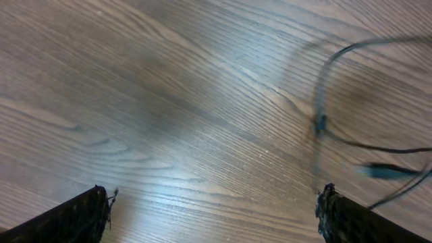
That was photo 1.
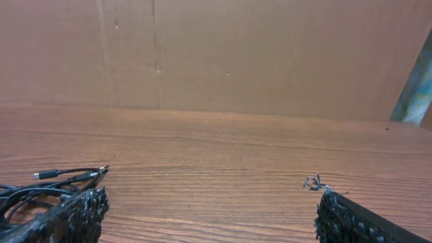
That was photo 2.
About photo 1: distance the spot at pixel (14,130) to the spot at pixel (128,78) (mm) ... 162
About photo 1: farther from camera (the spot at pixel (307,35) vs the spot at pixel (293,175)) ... spot at pixel (293,175)
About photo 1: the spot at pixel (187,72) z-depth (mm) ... 274
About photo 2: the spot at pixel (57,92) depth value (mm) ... 638
